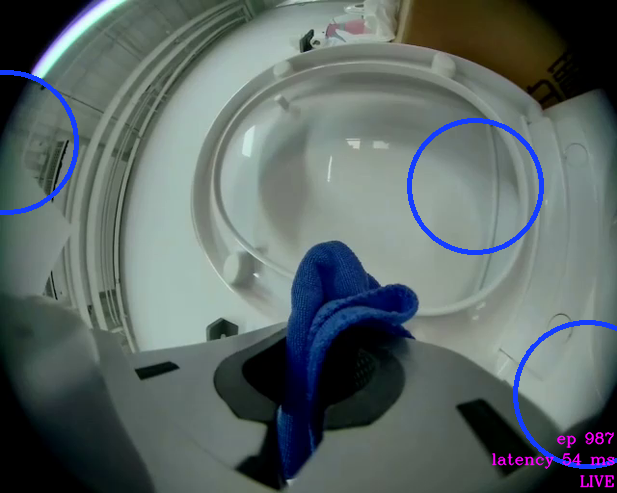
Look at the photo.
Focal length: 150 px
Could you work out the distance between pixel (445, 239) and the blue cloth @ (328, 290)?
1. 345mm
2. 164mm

2. 164mm

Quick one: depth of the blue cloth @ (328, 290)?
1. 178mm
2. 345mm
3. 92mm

3. 92mm

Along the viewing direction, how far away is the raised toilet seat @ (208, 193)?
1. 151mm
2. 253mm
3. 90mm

2. 253mm

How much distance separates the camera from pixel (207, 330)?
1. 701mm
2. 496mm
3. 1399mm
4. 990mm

2. 496mm

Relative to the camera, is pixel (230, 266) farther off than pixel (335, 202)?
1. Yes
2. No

2. No

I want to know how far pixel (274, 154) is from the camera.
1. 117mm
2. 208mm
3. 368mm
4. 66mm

2. 208mm

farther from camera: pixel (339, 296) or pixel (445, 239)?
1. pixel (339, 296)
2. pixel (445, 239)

2. pixel (445, 239)

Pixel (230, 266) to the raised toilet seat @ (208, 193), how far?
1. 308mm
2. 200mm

2. 200mm

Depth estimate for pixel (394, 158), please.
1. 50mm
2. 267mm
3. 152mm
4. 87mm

3. 152mm

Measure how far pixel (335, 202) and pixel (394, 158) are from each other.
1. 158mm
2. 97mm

2. 97mm

